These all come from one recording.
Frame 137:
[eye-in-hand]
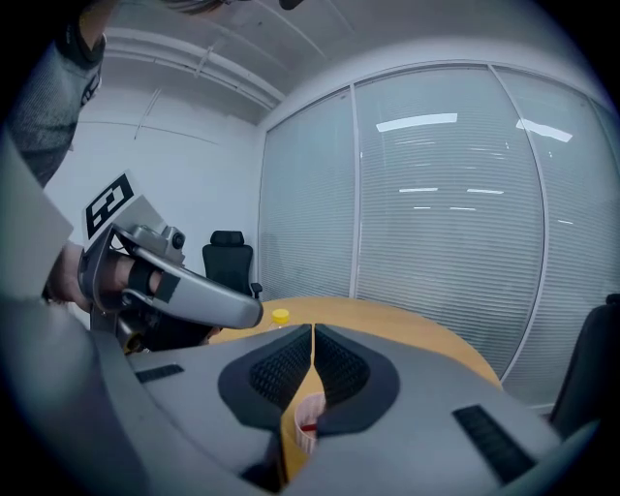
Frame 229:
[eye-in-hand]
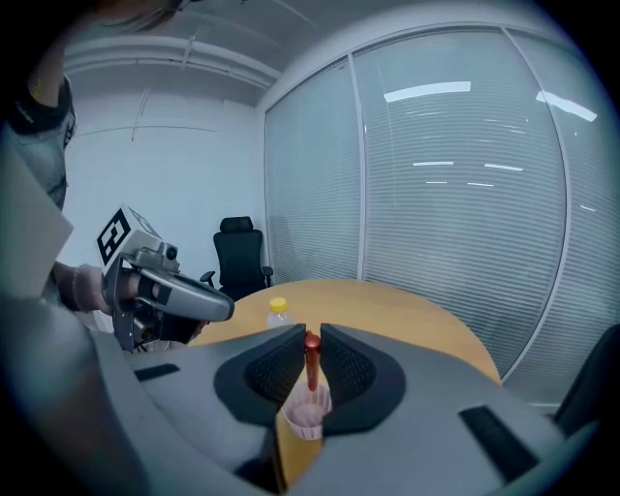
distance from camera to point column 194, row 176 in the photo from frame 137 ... 4.0 ft
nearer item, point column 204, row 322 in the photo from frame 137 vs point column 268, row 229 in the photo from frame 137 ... point column 204, row 322 in the photo from frame 137
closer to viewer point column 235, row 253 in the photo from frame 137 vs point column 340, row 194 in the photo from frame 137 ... point column 340, row 194 in the photo from frame 137
